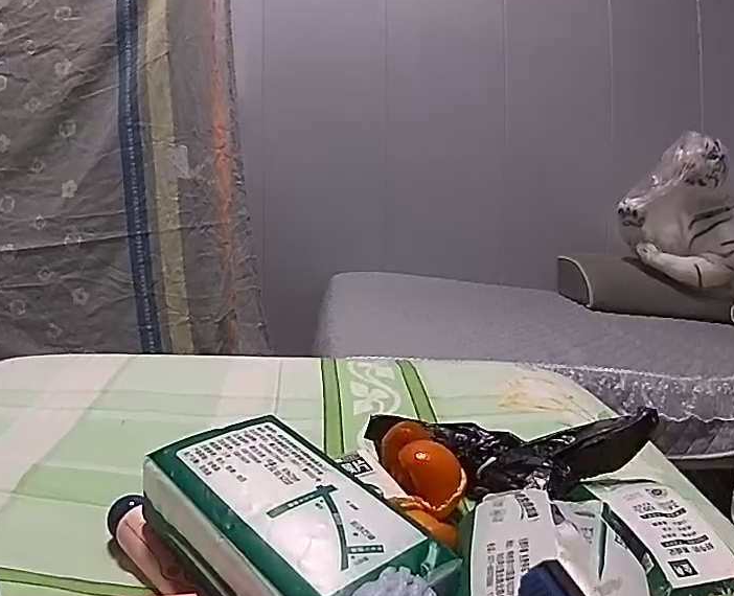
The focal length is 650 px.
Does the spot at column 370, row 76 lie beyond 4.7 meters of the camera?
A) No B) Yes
A
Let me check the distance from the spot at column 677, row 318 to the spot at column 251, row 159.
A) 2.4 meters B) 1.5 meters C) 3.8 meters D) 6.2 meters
B
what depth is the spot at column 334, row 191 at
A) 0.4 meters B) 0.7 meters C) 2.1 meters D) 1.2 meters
C
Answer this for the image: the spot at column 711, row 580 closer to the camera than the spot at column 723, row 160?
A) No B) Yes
B
